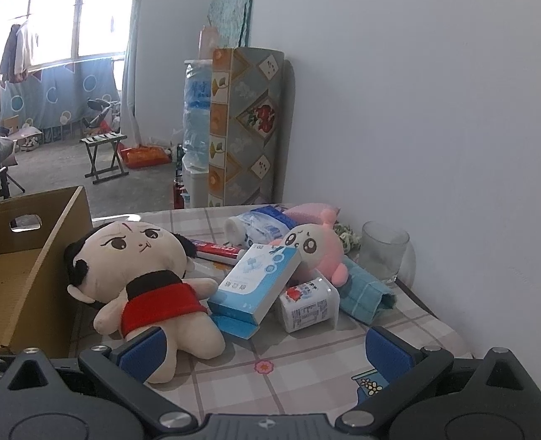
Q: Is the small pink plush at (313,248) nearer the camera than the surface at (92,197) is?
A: Yes
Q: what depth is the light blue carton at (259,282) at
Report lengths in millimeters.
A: 342 mm
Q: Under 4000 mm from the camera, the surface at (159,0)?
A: Yes
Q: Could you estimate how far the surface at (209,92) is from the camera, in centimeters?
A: 99.3 cm
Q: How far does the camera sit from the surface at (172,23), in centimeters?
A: 207.6 cm
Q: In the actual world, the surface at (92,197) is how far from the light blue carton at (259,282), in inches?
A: 69.4 in
